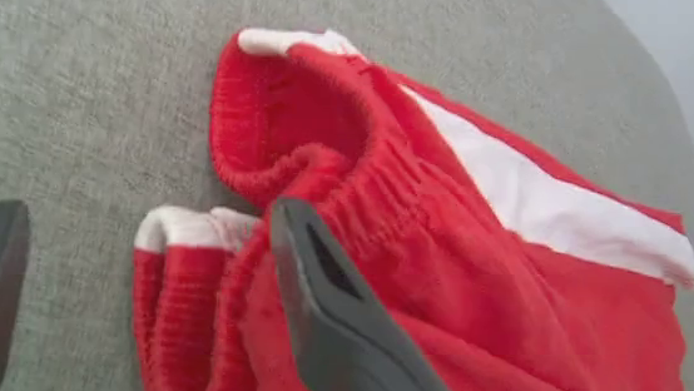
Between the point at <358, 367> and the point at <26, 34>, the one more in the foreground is the point at <358, 367>.
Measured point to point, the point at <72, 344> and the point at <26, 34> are 2.8 in apart.
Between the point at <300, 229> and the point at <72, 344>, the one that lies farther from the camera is the point at <72, 344>.
